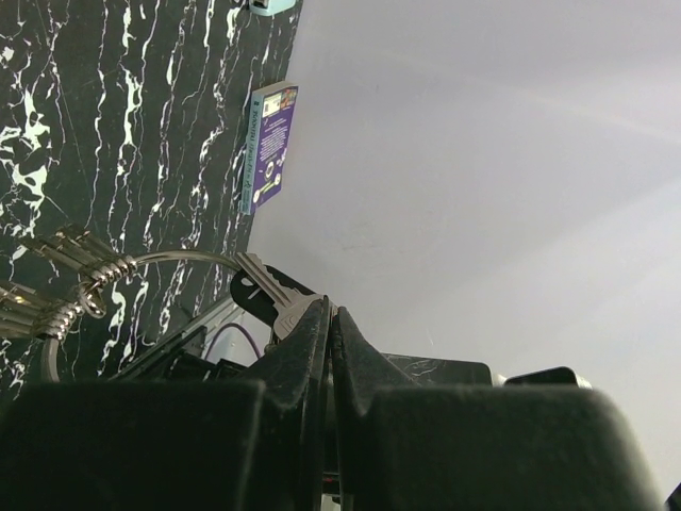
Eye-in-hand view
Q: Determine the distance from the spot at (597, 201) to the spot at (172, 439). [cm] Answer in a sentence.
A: The 3D distance between the spot at (597, 201) and the spot at (172, 439) comes to 81.3 centimeters.
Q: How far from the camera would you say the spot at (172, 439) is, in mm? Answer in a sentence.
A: The camera sees the spot at (172, 439) at a depth of 31 millimeters.
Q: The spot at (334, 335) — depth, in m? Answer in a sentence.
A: Seen from the camera, the spot at (334, 335) lies at a depth of 0.110 meters.
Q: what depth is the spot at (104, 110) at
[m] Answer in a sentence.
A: The estimated depth of the spot at (104, 110) from the camera is 0.333 meters.
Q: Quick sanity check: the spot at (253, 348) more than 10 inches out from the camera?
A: Yep
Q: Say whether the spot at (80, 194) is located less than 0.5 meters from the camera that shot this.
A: Yep
